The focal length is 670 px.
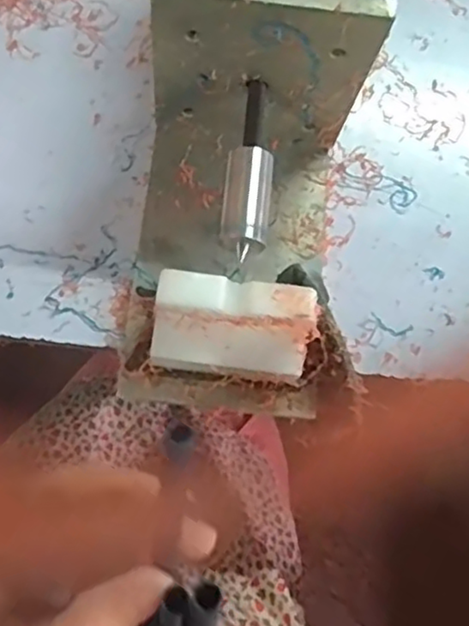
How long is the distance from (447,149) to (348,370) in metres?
0.180

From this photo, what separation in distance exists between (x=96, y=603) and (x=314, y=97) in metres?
0.269

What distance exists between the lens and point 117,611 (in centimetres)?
23.6

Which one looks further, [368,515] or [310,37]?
[368,515]

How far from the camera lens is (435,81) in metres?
0.453

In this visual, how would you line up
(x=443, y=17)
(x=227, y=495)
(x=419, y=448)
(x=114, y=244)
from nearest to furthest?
(x=114, y=244), (x=443, y=17), (x=227, y=495), (x=419, y=448)

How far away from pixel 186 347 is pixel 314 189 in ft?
0.443

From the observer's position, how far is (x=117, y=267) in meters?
0.400

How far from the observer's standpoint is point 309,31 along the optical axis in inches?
12.23

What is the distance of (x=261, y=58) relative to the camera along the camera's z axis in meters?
0.338

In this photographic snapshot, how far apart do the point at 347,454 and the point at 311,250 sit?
772mm

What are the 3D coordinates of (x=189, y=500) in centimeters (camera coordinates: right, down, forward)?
(-3.8, 15.1, 56.4)

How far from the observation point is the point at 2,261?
0.395 m

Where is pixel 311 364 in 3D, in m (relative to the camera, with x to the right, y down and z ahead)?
(0.042, 0.027, 0.374)

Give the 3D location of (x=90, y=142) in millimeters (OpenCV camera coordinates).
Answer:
(-94, -111, 420)

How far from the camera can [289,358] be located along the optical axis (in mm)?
355

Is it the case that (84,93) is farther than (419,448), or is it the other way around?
(419,448)

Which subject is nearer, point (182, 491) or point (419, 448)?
point (182, 491)

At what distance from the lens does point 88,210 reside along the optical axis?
0.407 meters

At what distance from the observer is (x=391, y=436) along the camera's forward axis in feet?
3.589

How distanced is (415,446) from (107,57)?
32.84 inches

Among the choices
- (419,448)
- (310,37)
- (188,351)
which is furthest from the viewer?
(419,448)

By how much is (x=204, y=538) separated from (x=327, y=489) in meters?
0.888
